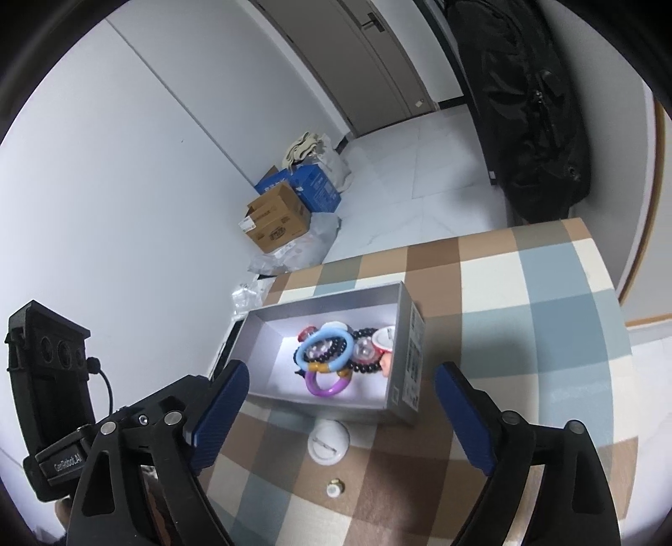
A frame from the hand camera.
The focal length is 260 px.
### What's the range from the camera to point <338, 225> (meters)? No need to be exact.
roughly 1.23 meters

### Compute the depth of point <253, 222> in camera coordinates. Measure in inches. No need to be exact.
roughly 43 inches

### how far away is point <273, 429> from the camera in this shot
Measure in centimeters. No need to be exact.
roughly 24 centimeters

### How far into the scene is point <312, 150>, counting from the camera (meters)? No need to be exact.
roughly 1.26 meters

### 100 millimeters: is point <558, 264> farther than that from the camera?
yes

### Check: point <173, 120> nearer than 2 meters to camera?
yes

